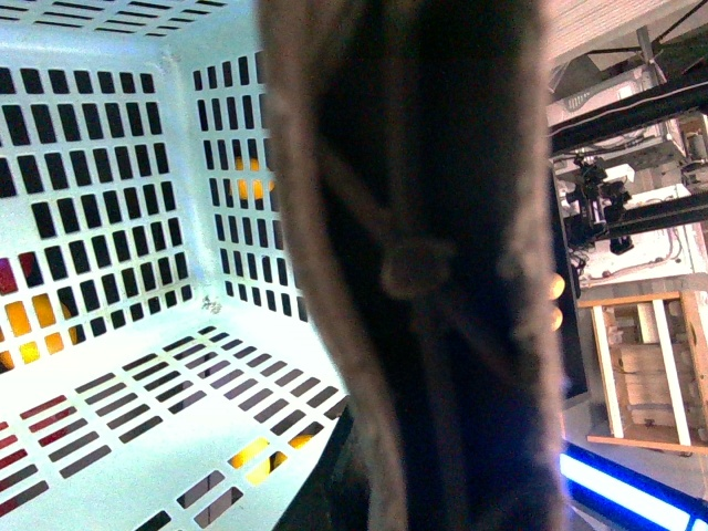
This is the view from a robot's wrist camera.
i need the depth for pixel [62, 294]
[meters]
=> 0.280
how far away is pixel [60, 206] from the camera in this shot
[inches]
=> 10.5
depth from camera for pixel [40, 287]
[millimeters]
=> 270
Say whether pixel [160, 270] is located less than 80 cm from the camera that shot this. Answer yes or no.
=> Yes
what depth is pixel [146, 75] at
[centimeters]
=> 29.1
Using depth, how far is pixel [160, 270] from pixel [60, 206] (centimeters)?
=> 7.9
